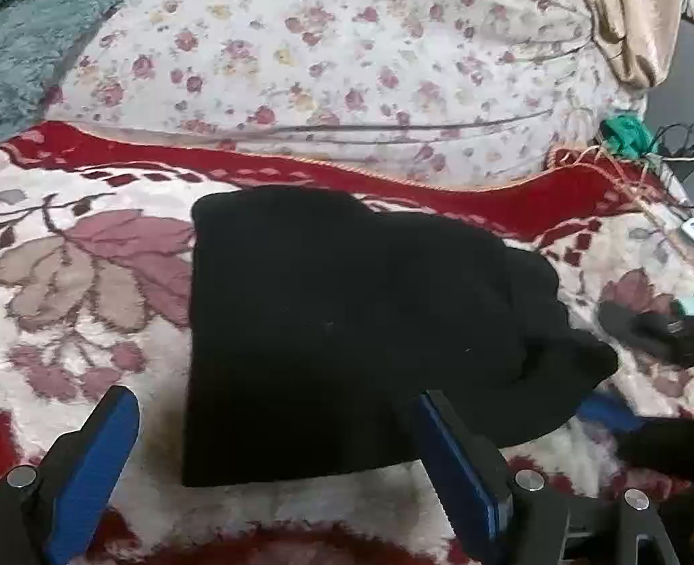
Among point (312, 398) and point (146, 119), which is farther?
point (146, 119)

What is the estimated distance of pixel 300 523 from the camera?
153mm

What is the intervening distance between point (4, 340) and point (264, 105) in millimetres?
394

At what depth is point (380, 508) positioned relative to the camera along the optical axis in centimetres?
17.1

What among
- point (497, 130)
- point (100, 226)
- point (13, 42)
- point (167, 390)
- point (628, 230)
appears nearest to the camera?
point (167, 390)

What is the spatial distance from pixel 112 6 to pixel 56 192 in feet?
0.958

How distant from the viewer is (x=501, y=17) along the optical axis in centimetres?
54.8

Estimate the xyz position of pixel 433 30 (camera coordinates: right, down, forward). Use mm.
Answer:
(145, -377, 539)

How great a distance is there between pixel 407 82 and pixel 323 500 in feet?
1.684

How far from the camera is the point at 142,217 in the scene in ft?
0.874

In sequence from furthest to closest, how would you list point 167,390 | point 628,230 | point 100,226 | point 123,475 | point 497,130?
point 497,130, point 628,230, point 100,226, point 167,390, point 123,475

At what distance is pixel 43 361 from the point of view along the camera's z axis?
0.491 ft

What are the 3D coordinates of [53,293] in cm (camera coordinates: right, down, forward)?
(-15.7, 0.5, 18.4)

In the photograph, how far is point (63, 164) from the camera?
31.7 centimetres

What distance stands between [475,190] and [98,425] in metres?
0.582

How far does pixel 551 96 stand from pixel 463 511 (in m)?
0.719

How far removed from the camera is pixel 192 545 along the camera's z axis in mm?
127

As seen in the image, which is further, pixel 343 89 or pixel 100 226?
pixel 343 89

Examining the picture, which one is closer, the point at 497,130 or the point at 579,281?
the point at 579,281

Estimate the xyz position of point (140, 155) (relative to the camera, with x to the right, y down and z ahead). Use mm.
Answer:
(-208, -134, 376)

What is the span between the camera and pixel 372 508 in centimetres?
17.0

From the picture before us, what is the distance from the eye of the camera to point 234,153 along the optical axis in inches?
17.31

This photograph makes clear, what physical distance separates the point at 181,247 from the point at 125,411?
6.81 inches
